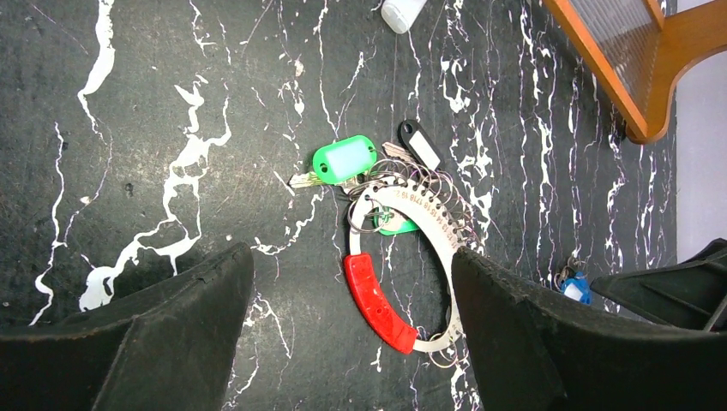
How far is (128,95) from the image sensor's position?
0.527 ft

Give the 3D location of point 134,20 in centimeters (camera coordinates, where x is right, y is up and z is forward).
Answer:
(-9.9, 8.4, 16.2)

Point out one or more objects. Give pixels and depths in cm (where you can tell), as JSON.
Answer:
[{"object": "thin oval wire keyring", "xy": [429, 231]}, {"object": "silvery green-headed key", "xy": [344, 158], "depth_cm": 21.6}]

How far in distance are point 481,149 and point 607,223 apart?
24.7 cm

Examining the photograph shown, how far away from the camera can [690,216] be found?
1.954 ft

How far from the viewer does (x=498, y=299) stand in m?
0.100

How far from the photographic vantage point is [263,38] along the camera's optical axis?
196mm

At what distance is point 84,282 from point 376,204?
15.2 centimetres

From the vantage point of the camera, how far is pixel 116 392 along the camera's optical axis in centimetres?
6.5

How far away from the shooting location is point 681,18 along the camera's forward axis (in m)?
0.477

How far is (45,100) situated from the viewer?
0.474ft

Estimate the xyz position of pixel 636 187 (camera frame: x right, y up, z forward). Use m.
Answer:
(0.373, 0.029, 0.488)

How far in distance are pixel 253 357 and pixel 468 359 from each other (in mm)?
175

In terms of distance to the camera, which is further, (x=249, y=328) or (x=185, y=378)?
(x=249, y=328)

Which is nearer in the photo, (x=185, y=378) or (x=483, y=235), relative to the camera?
(x=185, y=378)

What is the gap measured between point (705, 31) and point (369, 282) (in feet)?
1.776

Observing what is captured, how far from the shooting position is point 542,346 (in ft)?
0.253
